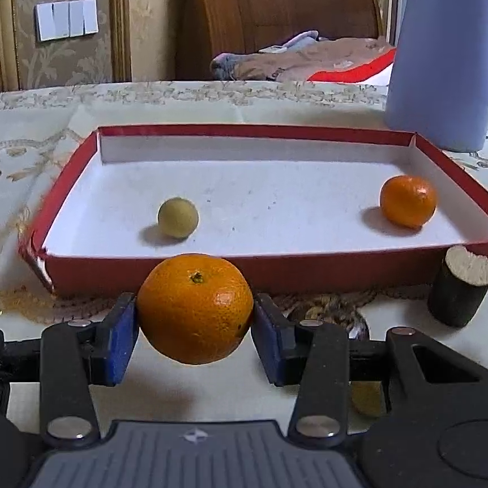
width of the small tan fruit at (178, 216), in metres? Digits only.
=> 0.027
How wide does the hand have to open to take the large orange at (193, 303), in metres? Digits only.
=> 0.039
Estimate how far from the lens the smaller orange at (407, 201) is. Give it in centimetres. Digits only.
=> 27.9
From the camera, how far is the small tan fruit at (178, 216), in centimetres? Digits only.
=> 27.0
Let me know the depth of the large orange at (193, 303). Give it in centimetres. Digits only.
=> 13.2
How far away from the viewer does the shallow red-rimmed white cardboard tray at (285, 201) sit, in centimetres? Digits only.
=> 32.4
